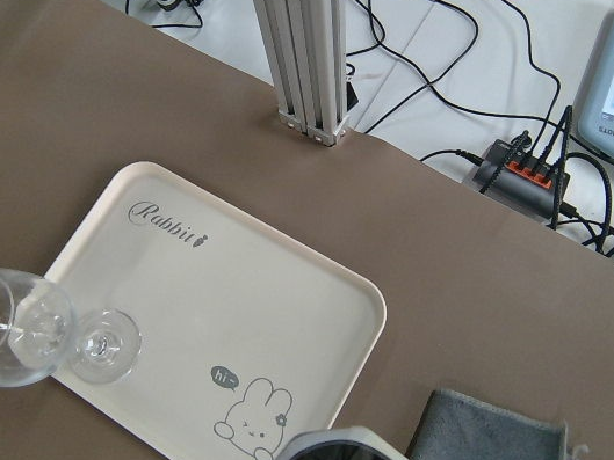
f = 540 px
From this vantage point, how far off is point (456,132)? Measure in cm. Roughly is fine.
around 65 cm
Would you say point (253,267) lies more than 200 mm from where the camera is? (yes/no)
yes
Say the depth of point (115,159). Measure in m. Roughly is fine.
around 0.56 m
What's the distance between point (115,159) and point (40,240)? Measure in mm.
around 113 mm
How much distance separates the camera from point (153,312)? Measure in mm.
around 513 mm
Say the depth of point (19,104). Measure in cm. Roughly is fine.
around 59 cm
